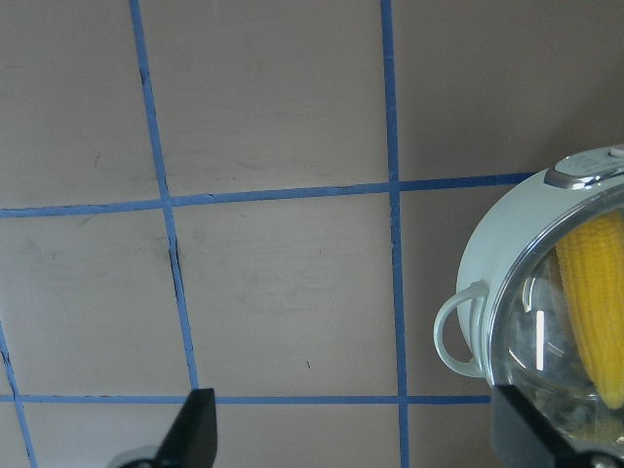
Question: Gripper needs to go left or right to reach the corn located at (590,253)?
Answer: Right

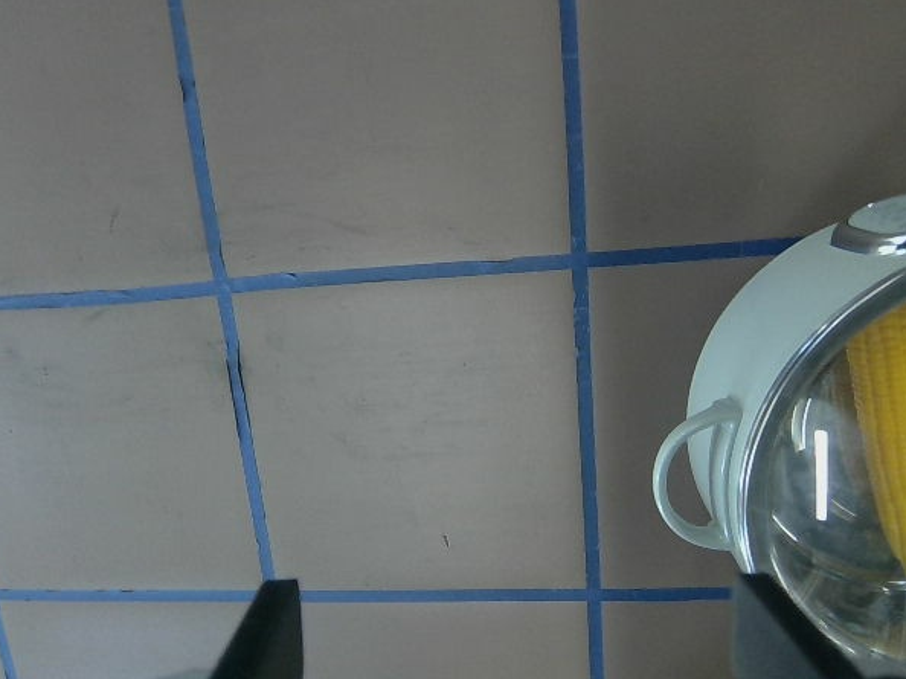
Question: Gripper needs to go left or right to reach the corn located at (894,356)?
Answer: Right

